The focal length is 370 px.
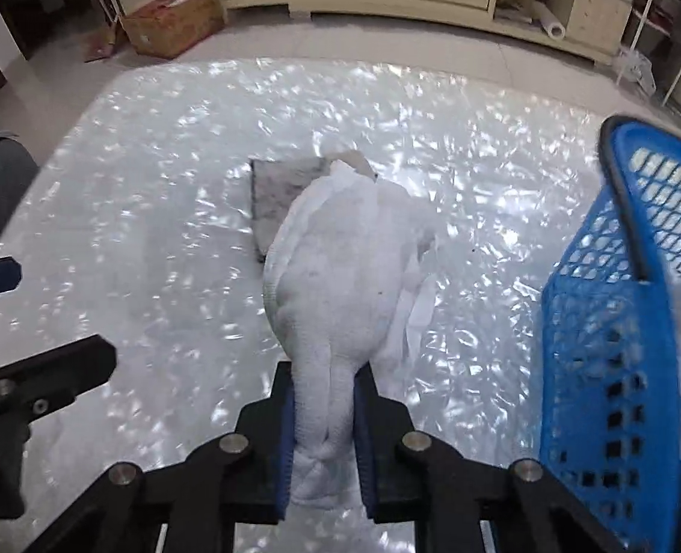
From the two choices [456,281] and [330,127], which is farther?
[330,127]

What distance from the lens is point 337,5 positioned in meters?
1.180

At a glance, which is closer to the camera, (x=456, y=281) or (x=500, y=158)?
(x=456, y=281)

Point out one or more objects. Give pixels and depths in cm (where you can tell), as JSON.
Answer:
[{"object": "white padded cloth", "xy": [345, 277], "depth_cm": 10.8}, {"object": "blue basket", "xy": [591, 325]}]

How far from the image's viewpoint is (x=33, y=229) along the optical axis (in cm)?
27.5

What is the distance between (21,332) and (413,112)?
15.97 inches

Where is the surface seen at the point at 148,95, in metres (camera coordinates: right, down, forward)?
(-0.225, -0.216, 0.356)

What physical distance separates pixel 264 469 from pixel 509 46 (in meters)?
1.591

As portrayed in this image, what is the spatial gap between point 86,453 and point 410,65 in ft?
4.145

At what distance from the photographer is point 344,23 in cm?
121.4

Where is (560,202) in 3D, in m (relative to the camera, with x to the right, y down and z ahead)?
(0.183, -0.060, 0.262)

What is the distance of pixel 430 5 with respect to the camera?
3.620ft

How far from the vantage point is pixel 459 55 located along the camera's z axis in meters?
1.092

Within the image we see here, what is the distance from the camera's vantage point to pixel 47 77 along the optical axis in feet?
4.562

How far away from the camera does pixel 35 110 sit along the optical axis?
48.40 inches

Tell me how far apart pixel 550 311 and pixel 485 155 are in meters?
0.145

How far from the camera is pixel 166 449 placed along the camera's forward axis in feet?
0.621

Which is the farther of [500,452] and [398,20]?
[398,20]
